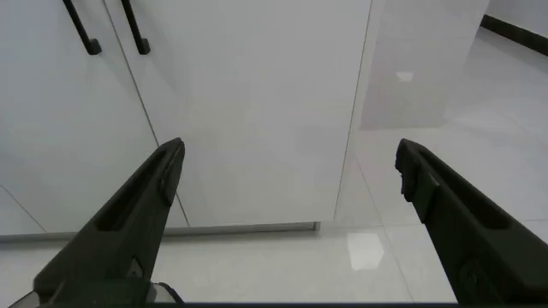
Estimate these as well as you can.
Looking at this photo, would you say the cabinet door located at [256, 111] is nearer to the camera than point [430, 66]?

yes

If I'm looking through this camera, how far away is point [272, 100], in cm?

49.6 centimetres

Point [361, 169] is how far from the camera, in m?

0.979 metres

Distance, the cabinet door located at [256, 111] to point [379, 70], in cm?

74.3 centimetres

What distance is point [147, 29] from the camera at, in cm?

42.0 centimetres

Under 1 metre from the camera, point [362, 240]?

yes

